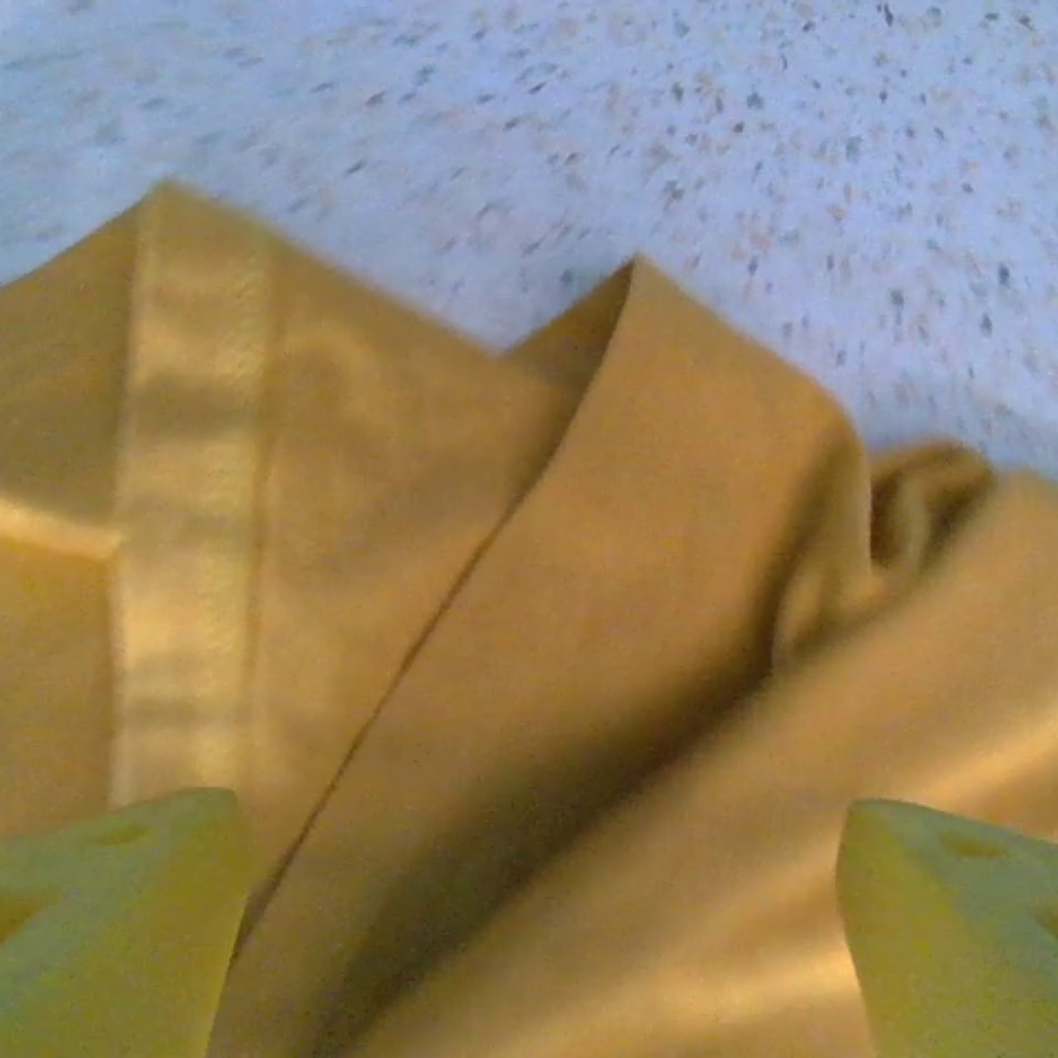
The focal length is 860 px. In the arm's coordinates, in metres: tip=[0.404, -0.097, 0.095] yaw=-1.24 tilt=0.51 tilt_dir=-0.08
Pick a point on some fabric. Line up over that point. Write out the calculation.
Fabric: pixel (545, 640)
Going straight down, the gripper lands at: (465, 708)
Offset right in the image ≈ 0.015 m
Offset up in the image ≈ 0.012 m
Image right, in the arm's axes = (cos(yaw), sin(yaw)) = (cos(-1.24), sin(-1.24)) = (0.325, -0.946)
Image up, in the arm's axes = (-sin(yaw), cos(yaw)) = (0.946, 0.325)
Move = offset right × image right + offset up × image up = 0.015 × (0.325, -0.946) + 0.012 × (0.946, 0.325) = (0.016, -0.010) m
Goal = tip + move = (0.404, -0.097) + (0.016, -0.010) = (0.420, -0.107) m
Distance to move = √(0.016² + (-0.010)²) = 0.019 m
Lined up before the move (within 0.02 m)? 0.019 < 0.02, so yes
